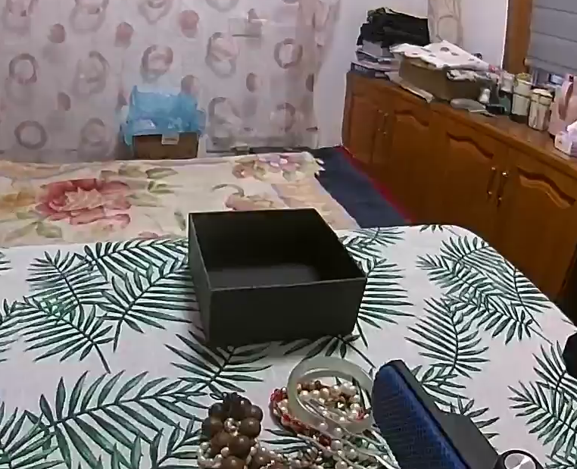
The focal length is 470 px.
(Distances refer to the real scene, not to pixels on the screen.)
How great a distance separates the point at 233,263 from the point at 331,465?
0.781 feet

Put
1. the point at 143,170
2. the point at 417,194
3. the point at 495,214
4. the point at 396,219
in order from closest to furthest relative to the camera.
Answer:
the point at 396,219, the point at 143,170, the point at 495,214, the point at 417,194

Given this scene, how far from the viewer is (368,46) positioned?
7.451 feet

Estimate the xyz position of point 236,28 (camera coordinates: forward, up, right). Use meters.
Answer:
(2.080, 0.989, -0.214)

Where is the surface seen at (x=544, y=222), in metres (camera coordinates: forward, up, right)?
(1.364, 0.040, 0.848)

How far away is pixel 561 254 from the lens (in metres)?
1.304

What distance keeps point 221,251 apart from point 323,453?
0.233 m

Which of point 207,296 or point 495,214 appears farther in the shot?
point 495,214

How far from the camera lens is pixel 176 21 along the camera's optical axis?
1.978m

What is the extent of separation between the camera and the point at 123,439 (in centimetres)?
26.5

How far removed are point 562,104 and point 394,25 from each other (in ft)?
3.245

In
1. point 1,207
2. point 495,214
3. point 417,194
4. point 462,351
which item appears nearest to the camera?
point 462,351

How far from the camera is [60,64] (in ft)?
6.019

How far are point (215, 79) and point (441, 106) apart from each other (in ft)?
3.514

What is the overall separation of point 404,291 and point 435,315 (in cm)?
4.5

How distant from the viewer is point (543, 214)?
136.7 cm

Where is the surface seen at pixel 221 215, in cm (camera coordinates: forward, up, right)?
(44.3, 1.8, -6.4)

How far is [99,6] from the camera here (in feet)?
5.901

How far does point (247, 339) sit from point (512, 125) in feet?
5.350

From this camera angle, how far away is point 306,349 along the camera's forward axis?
0.372 meters

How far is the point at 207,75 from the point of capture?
7.017ft

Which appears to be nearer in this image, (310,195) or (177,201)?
(177,201)

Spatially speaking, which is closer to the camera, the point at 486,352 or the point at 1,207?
the point at 486,352
